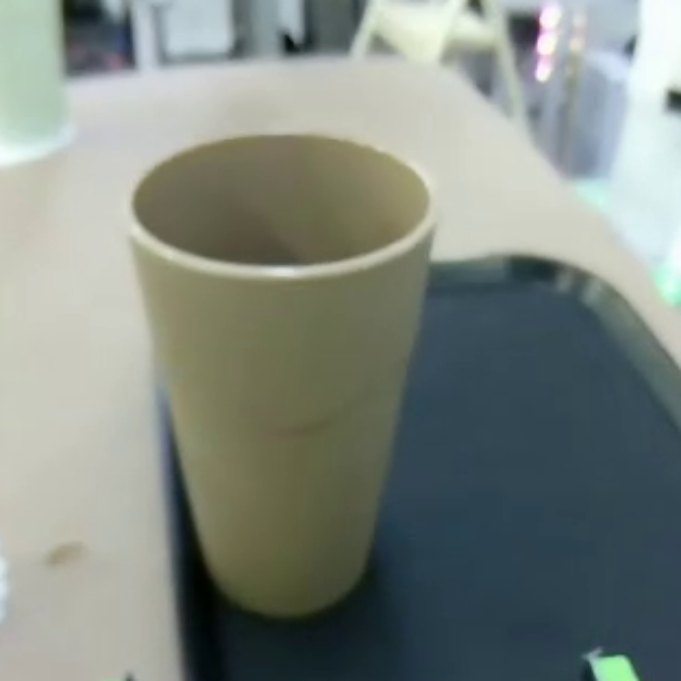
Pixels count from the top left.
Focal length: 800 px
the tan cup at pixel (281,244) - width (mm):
70
